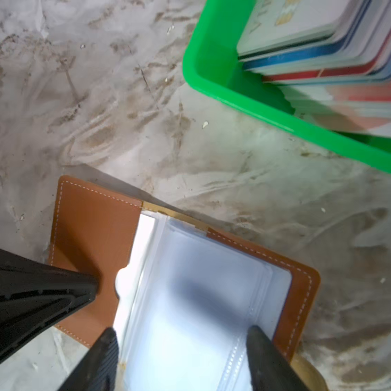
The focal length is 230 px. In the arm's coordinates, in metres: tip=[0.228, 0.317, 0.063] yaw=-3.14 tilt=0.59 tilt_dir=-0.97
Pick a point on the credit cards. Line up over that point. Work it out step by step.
Credit cards: pixel (359, 72)
Spot straight below the gripper: (201, 308)
Error right in the image: about 0.064 m
Error up in the image: about 0.094 m
Image right, in the arm's axes = (cos(yaw), sin(yaw)) = (cos(-3.14), sin(-3.14)) = (-1.000, -0.002)
Image up, in the arm's axes = (-sin(yaw), cos(yaw)) = (0.002, -1.000)
Move = error right * image right + error up * image up = 0.064 * (-1.000, -0.002) + 0.094 * (0.002, -1.000) = (-0.064, -0.094) m
Goal = tip + move = (0.228, 0.317) + (-0.064, -0.094) = (0.164, 0.223) m
Length of the move = sqrt((-0.064)^2 + (-0.094)^2) = 0.114 m
Lined up before moving (within 0.02 m)? 0.114 >= 0.02, so no
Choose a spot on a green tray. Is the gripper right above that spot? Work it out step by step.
Green tray: pixel (209, 83)
Spot straight below the gripper: (201, 308)
Error right in the image: about 0.011 m
Error up in the image: about 0.097 m
Image right, in the arm's axes = (cos(yaw), sin(yaw)) = (cos(-3.14), sin(-3.14)) = (-1.000, -0.002)
Image up, in the arm's axes = (-sin(yaw), cos(yaw)) = (0.002, -1.000)
Move = error right * image right + error up * image up = 0.011 * (-1.000, -0.002) + 0.097 * (0.002, -1.000) = (-0.011, -0.097) m
Goal = tip + move = (0.228, 0.317) + (-0.011, -0.097) = (0.217, 0.220) m
Length of the move = sqrt((-0.011)^2 + (-0.097)^2) = 0.098 m
Lined up (within 0.02 m)? 0.098 >= 0.02, so no
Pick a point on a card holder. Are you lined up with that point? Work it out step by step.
Card holder: pixel (91, 235)
Spot straight below the gripper: (201, 308)
Error right in the image: about -0.075 m
Error up in the image: about 0.033 m
Image right, in the arm's axes = (cos(yaw), sin(yaw)) = (cos(-3.14), sin(-3.14)) = (-1.000, -0.002)
Image up, in the arm's axes = (-sin(yaw), cos(yaw)) = (0.002, -1.000)
Move = error right * image right + error up * image up = -0.075 * (-1.000, -0.002) + 0.033 * (0.002, -1.000) = (0.075, -0.033) m
Goal = tip + move = (0.228, 0.317) + (0.075, -0.033) = (0.303, 0.284) m
Length of the move = sqrt(0.075^2 + (-0.033)^2) = 0.082 m
Lined up (within 0.02 m)? 0.082 >= 0.02, so no
